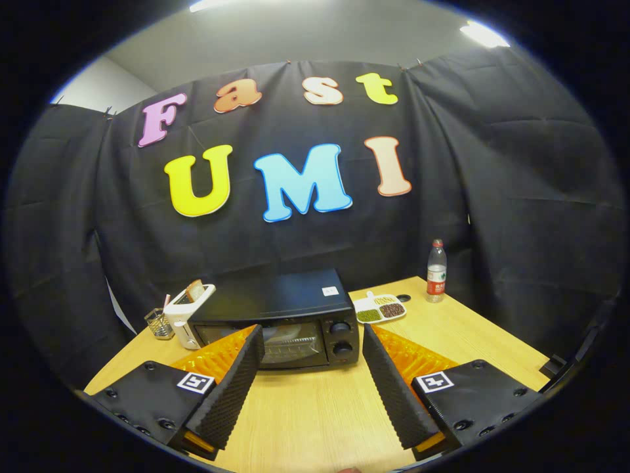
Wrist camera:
greater camera distance (the toaster oven @ (286, 322), pixel (165, 146)): pixel (165, 146)
foreground pick, pixel (170, 333) vs pixel (175, 249): pixel (170, 333)
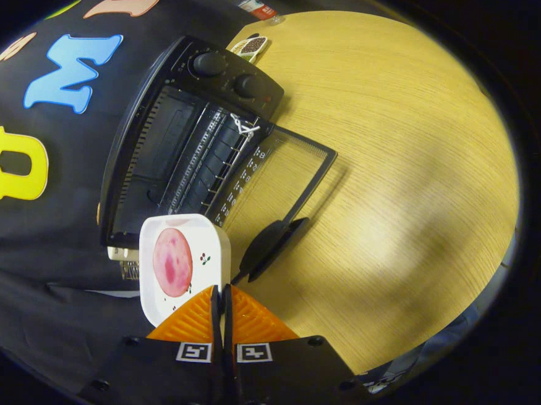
greater camera distance (pixel (108, 116), pixel (283, 214)): pixel (108, 116)
foreground pick, pixel (297, 291) vs pixel (252, 118): pixel (297, 291)
